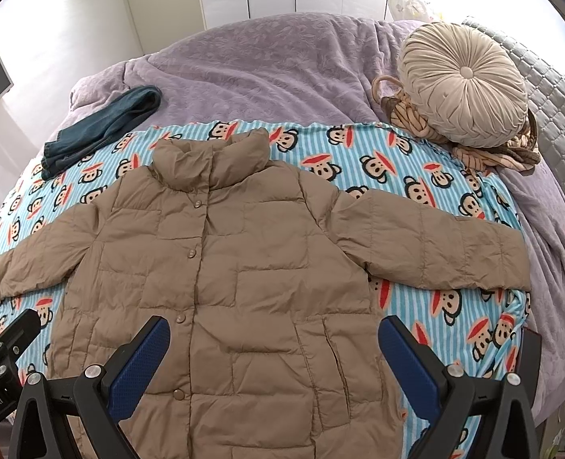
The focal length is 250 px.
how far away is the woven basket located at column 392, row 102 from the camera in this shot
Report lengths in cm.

53.6 centimetres

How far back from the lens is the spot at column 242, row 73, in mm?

707 millimetres

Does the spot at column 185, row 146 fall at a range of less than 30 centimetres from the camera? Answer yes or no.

No

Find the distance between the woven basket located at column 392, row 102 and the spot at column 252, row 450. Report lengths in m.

0.751 metres

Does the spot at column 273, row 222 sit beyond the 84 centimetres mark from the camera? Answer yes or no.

No

